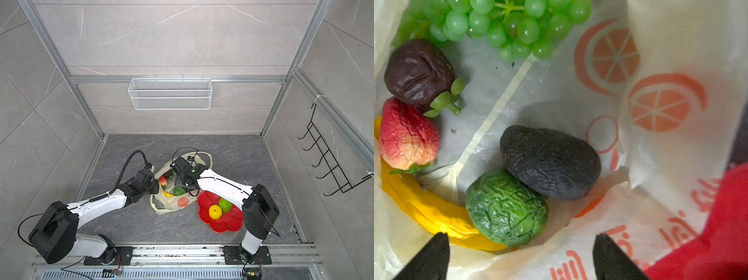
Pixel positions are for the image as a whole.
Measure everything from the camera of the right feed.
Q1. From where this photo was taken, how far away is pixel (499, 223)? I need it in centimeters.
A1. 15.9 centimeters

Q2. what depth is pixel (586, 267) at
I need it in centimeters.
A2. 14.6 centimeters

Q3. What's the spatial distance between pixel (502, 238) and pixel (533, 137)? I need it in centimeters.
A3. 7.9 centimeters

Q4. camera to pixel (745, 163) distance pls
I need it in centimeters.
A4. 20.8 centimeters

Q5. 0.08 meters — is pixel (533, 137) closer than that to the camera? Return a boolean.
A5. false

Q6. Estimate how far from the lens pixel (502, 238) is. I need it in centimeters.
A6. 16.4 centimeters

